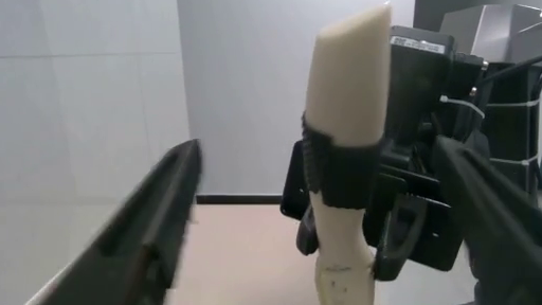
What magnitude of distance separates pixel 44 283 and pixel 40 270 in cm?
2.6

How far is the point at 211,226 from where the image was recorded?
0.82 meters

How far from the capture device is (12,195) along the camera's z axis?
0.55m

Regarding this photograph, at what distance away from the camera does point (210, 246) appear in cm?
73.0

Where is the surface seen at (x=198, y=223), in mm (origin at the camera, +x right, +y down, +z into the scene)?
(-174, 171, 824)

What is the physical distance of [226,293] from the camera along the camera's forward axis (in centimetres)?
58.2

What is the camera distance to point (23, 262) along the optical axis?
0.58m

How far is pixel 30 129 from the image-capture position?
58.9 centimetres

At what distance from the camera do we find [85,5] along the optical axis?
2.294 feet

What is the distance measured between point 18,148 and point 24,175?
4.5 cm

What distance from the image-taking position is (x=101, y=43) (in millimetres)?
765

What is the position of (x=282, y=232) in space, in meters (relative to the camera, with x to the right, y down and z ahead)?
(0.024, 0.186, 0.791)

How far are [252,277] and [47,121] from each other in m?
0.46

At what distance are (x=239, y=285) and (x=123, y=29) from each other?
641 mm

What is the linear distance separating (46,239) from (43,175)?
0.12 meters

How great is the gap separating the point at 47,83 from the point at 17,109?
79mm

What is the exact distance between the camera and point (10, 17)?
20.79 inches

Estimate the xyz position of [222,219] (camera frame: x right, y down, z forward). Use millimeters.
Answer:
(-120, 166, 847)
